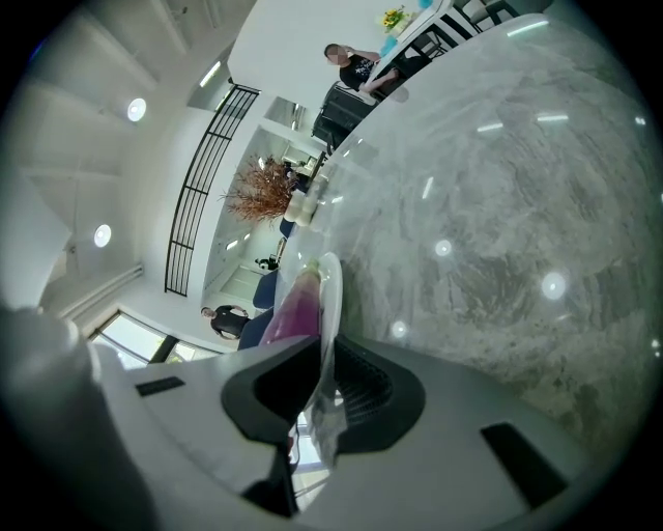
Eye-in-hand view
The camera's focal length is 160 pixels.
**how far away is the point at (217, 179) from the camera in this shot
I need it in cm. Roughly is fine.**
I'd say 318 centimeters.

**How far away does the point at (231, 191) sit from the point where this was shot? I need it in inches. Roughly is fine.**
140 inches, roughly.

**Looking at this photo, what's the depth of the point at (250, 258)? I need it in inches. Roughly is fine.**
I'd say 268 inches.

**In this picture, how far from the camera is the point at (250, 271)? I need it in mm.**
That's 6935 millimeters.

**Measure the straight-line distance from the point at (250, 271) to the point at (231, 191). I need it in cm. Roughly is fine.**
They're about 427 centimeters apart.

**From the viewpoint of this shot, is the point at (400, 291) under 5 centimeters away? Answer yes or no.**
no

